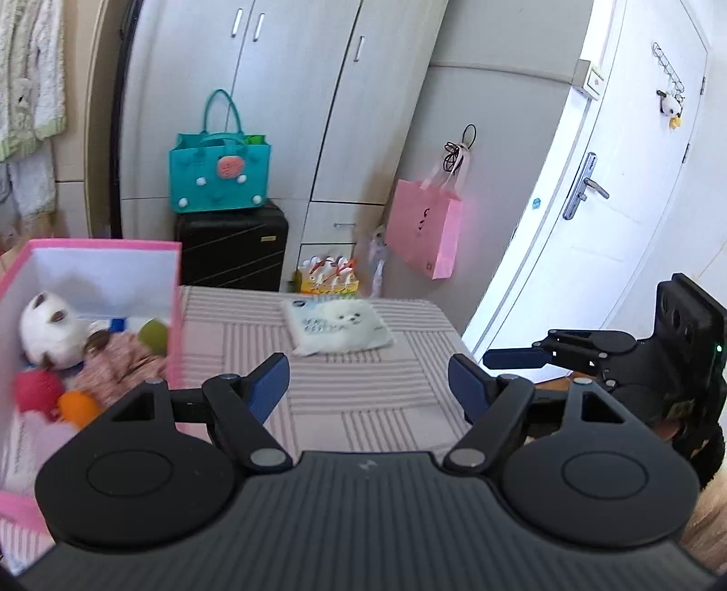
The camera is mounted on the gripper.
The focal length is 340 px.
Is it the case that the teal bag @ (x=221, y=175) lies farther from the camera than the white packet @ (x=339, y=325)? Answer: yes
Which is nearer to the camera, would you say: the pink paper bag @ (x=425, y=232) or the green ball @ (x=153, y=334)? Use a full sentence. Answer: Comparing the pink paper bag @ (x=425, y=232) and the green ball @ (x=153, y=334), the smaller distance from the camera belongs to the green ball.
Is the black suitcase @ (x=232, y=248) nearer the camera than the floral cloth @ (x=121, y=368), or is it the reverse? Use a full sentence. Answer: Of the black suitcase @ (x=232, y=248) and the floral cloth @ (x=121, y=368), the one in front from the camera's view is the floral cloth.
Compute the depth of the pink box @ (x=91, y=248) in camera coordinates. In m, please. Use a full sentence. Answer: Along the camera's viewing axis, the pink box @ (x=91, y=248) is 0.278 metres out.
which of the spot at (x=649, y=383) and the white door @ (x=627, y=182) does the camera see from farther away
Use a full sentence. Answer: Of the spot at (x=649, y=383) and the white door @ (x=627, y=182), the one sitting further away is the white door @ (x=627, y=182).
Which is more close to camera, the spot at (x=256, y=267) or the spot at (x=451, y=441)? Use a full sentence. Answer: Measured from the camera, the closer of the spot at (x=256, y=267) and the spot at (x=451, y=441) is the spot at (x=451, y=441).
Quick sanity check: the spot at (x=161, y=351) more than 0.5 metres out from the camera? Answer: no
